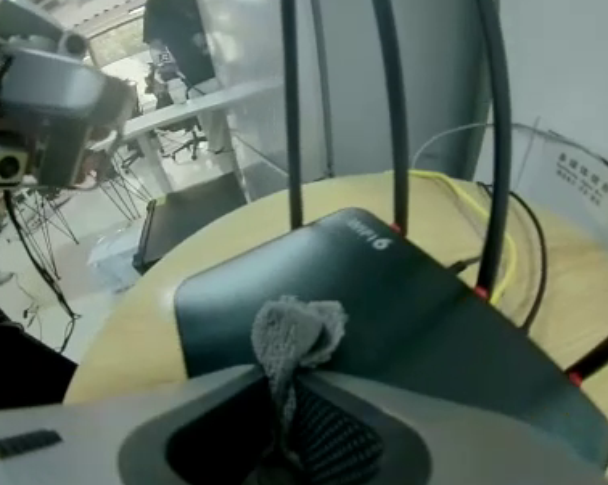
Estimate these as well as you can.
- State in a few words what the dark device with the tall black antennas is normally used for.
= Providing a wireless internet connection
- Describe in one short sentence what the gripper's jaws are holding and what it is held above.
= The gripper is holding a grey cloth above the dark router.
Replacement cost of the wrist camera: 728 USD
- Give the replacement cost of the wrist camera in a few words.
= 728 USD
- whether the point at x=103, y=365 is farther from the viewer than the point at x=476, y=241
(Y/N)
= N
- what is distance of the small grey cloth located at x=296, y=334 to the camera
In millimeters, please. No need to be exact. Digits only.
= 101
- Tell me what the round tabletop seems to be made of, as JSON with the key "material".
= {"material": "wood"}
